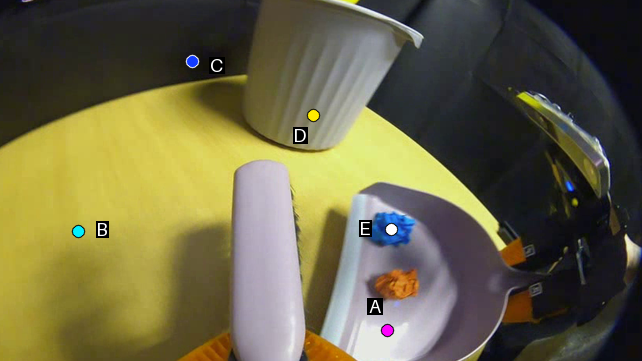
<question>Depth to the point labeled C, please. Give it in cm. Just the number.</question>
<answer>33.7</answer>
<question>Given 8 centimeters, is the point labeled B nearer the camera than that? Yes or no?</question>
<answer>no</answer>
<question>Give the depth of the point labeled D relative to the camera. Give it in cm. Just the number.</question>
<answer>31.4</answer>
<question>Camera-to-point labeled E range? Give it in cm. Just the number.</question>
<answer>25.4</answer>
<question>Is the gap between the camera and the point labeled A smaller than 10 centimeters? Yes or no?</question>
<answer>no</answer>
